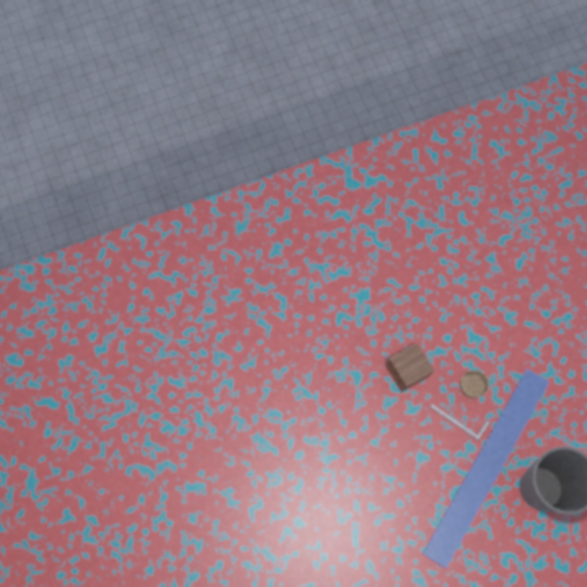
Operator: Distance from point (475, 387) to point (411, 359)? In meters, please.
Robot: 0.090
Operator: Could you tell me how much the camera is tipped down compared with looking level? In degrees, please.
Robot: 72
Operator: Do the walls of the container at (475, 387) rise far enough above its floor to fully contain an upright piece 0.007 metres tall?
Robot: Yes
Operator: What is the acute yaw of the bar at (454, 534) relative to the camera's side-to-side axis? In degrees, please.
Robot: 58
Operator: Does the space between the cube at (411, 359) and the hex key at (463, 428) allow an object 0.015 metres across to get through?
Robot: Yes
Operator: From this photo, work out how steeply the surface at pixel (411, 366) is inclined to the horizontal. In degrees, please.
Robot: 0
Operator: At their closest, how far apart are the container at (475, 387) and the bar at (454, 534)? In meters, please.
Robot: 0.029
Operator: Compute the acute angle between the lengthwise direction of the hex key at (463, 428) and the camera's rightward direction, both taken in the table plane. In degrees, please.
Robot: 35
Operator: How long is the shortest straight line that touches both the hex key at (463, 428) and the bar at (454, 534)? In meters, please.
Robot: 0.006
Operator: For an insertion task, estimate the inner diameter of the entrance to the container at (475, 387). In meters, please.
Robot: 0.031
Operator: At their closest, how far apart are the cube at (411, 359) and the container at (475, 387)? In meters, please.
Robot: 0.035
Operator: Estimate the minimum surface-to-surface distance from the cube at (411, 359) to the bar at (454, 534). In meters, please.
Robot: 0.093
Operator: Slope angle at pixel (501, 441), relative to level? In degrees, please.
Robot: 1
